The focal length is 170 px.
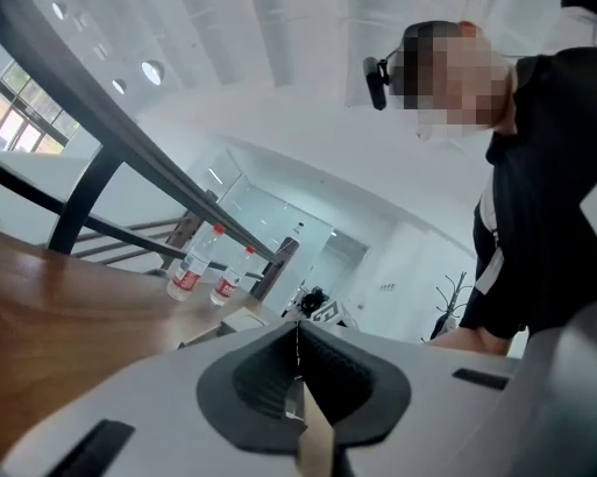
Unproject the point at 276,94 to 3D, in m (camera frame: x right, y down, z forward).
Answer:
(-0.422, -2.770, 2.818)

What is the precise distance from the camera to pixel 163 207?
6.615 ft

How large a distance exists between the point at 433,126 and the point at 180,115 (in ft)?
16.68

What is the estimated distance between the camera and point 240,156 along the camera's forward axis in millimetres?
3905

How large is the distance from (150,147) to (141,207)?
217.6 cm

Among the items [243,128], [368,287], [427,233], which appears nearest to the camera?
[427,233]

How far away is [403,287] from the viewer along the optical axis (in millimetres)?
1854

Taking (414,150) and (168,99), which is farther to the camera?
(168,99)

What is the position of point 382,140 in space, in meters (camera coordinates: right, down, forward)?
(1.171, -1.378, 2.139)

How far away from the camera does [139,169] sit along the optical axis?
1.069ft

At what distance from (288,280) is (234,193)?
268.0cm

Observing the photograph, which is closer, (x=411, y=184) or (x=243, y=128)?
(x=411, y=184)

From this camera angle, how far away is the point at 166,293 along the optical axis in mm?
387

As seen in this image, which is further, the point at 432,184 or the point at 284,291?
the point at 284,291

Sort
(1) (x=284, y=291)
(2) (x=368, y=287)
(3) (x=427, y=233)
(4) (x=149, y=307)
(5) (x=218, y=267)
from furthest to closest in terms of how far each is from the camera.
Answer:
(1) (x=284, y=291) > (2) (x=368, y=287) > (3) (x=427, y=233) > (5) (x=218, y=267) > (4) (x=149, y=307)

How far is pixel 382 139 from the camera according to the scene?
2.15m

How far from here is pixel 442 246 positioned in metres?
1.69

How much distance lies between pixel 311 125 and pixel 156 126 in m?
4.24

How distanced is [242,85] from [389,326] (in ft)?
17.18

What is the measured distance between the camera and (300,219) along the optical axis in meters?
4.28

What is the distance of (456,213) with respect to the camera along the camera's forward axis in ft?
5.55

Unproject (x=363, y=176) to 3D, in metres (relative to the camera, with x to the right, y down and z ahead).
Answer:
(0.782, -0.749, 1.976)

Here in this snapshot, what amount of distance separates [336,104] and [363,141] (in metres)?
1.02
